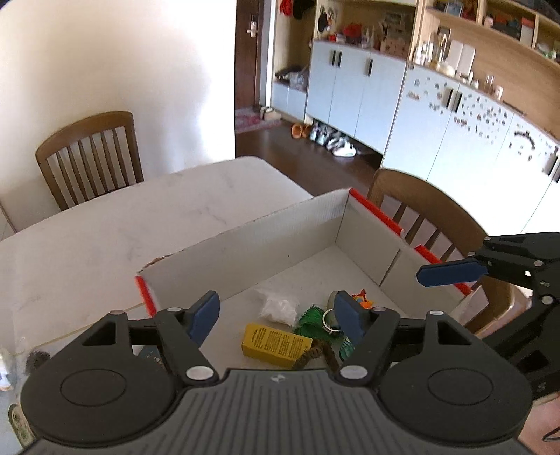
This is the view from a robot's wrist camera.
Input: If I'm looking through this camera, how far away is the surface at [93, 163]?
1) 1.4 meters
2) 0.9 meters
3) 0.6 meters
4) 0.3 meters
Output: 2
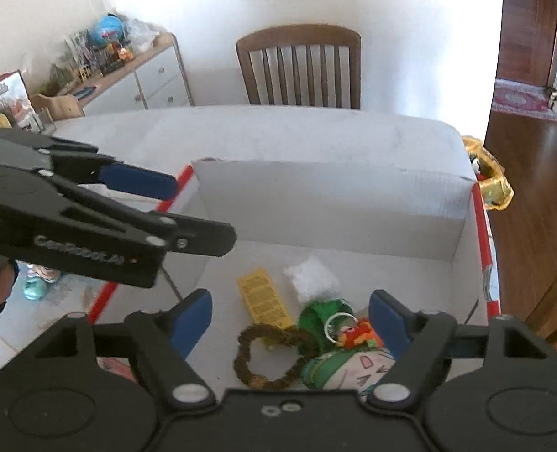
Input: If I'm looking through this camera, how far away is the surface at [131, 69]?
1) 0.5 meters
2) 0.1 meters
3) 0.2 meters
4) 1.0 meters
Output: 4
